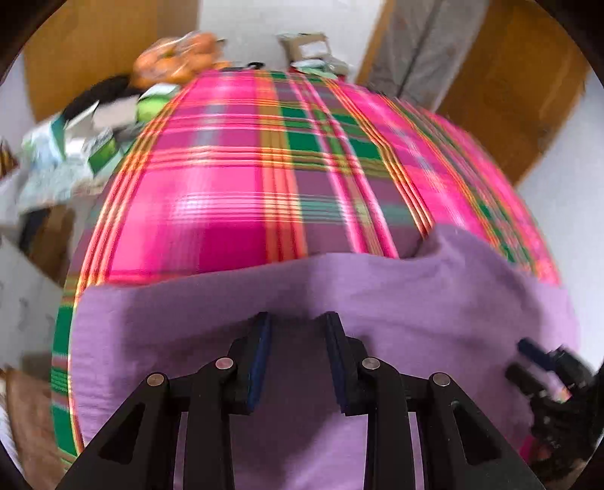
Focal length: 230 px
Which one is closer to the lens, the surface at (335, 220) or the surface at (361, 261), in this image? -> The surface at (361, 261) is closer.
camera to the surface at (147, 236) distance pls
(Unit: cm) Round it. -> 14 cm from the camera.
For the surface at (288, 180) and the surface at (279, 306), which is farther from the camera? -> That would be the surface at (288, 180).
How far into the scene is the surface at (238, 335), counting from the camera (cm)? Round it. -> About 11 cm.
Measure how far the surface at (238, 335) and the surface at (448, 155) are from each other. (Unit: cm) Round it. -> Roughly 43 cm.
